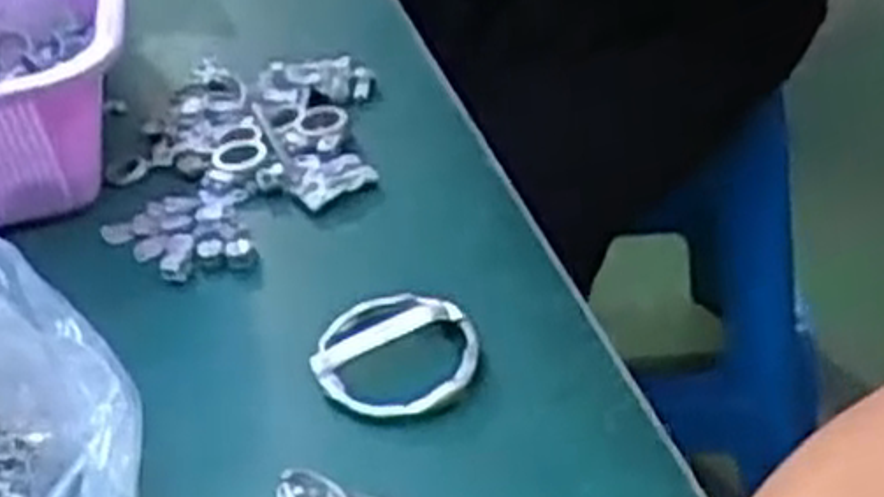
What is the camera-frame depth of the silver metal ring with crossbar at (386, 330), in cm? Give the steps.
Opposite edges: (309, 358), (481, 358)
Actual size parallel to the image plane ≈ 6.2 cm
Size in the image = 481 - 309 = 172 px
Focal length ≈ 1300 px
Distance = focal length * actual size / size in the image = 1300 * 6.2 / 172 = 46.9 cm
